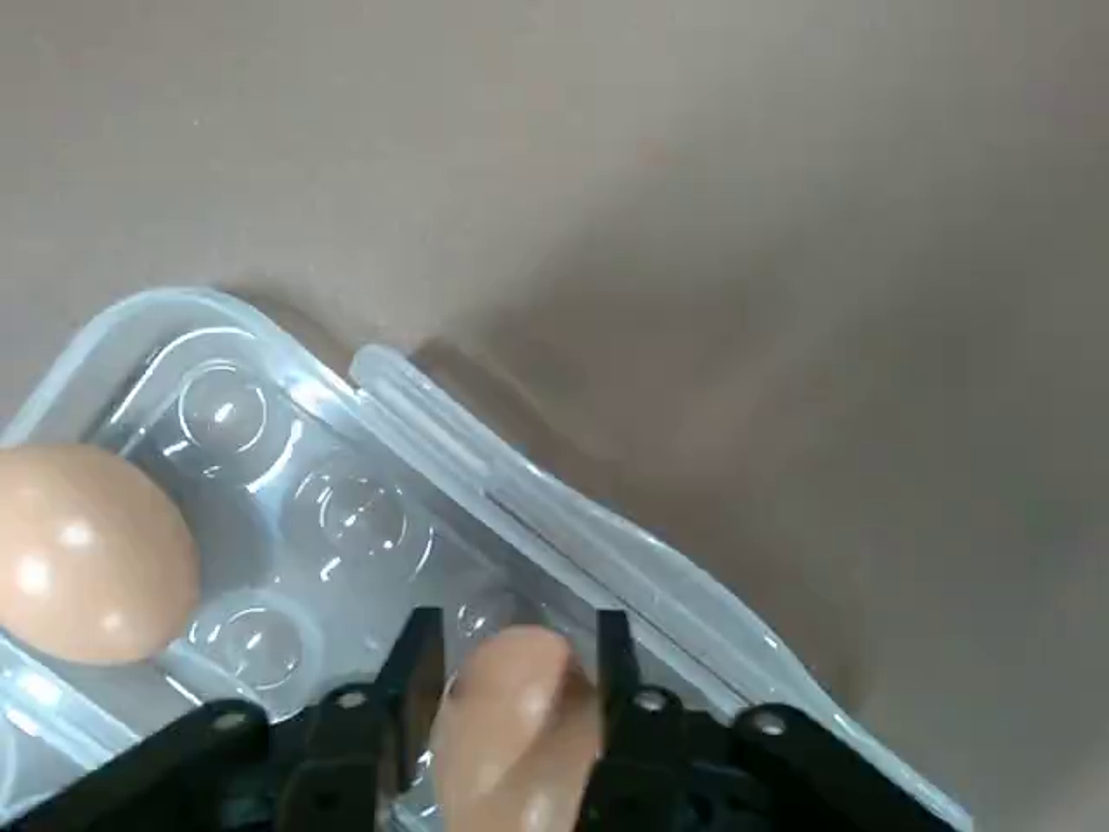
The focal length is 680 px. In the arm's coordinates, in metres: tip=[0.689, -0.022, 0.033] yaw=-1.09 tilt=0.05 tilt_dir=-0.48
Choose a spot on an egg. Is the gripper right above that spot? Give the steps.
Egg: pixel (97, 553)
Where the gripper would land: (521, 643)
Error right in the picture ~ -0.094 m
Error up in the picture ~ 0.024 m
Picture right, in the arm's axes = (cos(yaw), sin(yaw)) = (cos(-1.09), sin(-1.09)) = (0.462, -0.887)
Picture up, in the arm's axes = (-sin(yaw), cos(yaw)) = (0.887, 0.462)
Move = error right * picture right + error up * picture up = -0.094 * (0.462, -0.887) + 0.024 * (0.887, 0.462) = (-0.022, 0.094) m
New position = tip + move = (0.689, -0.022) + (-0.022, 0.094) = (0.667, 0.072) m
Distance to move = sqrt((-0.022)**2 + 0.094**2) = 0.097 m
Lined up (within 0.02 m)? 0.097 >= 0.02, so no
